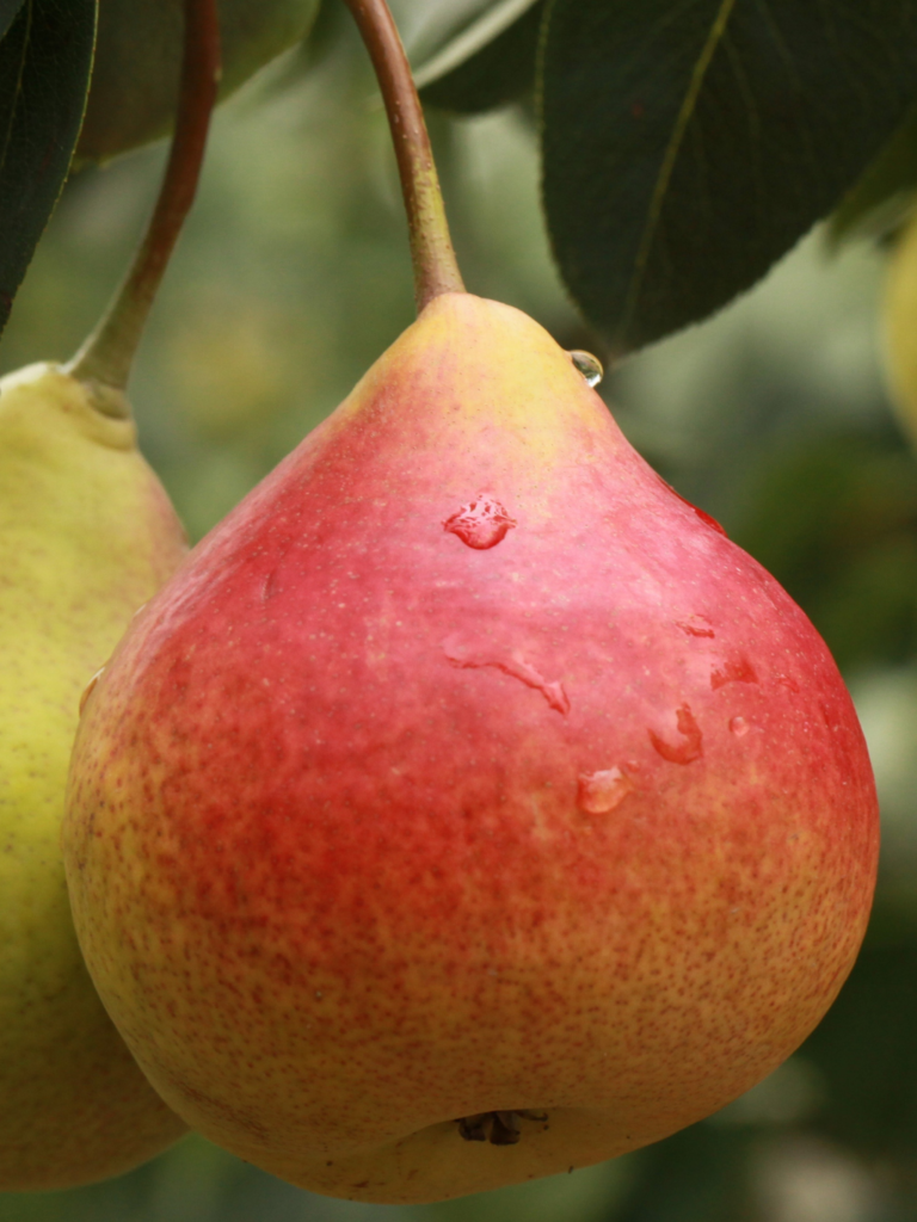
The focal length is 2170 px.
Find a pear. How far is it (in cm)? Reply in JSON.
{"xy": [466, 794], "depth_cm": 19.3}
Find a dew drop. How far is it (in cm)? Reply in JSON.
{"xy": [480, 523], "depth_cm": 20.7}
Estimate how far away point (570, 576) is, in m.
0.203
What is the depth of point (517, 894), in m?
0.192
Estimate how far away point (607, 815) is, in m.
0.193
